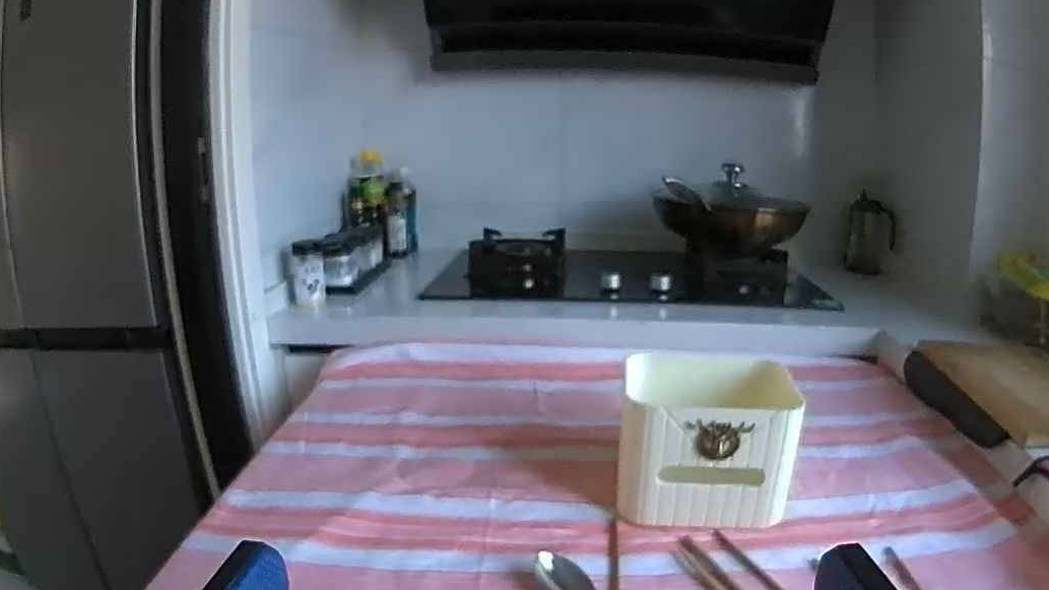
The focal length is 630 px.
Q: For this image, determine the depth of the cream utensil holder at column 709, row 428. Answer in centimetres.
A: Approximately 52.0 cm.
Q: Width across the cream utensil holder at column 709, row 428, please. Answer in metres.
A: Approximately 0.160 m.
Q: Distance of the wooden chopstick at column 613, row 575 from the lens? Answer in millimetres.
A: Depth: 501 mm.
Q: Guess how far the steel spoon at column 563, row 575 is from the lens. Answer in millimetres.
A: About 483 mm from the camera.
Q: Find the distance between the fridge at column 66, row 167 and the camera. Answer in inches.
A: That's 33.4 in.
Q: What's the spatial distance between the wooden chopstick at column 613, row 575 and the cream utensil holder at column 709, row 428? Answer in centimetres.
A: It comes to 14.8 cm.
